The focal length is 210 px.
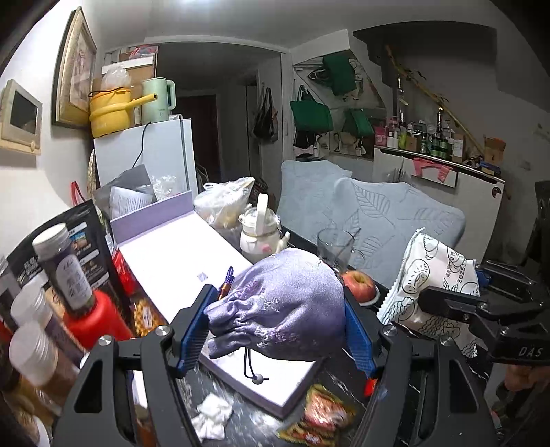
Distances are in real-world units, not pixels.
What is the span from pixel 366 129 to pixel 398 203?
6.980 feet

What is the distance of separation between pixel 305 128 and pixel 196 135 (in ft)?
7.823

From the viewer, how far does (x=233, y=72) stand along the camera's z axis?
7.454 ft

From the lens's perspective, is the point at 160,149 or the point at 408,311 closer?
the point at 408,311

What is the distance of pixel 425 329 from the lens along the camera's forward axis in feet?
0.380

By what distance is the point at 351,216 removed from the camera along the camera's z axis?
0.648 metres

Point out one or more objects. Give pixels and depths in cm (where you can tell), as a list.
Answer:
- open lavender box (192,264): 40.6 cm
- packet (436,275): 11.1 cm
- red-bodied bottle (93,319)
- lilac drawstring pouch (282,309): 8.3 cm

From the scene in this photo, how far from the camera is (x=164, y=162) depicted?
0.885 m

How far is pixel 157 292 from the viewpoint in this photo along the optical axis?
333 mm

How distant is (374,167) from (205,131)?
3.022 m

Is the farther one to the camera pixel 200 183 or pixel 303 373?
pixel 200 183

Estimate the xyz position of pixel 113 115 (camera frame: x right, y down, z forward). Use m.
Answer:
(-0.709, -0.518, 0.622)

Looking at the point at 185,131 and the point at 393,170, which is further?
the point at 393,170

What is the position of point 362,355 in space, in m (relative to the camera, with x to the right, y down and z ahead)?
(0.036, 0.050, 0.070)

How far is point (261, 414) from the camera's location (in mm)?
219

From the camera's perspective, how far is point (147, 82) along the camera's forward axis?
69.0 cm

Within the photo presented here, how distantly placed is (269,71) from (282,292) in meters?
2.520

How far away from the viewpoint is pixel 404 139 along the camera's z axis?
1370mm
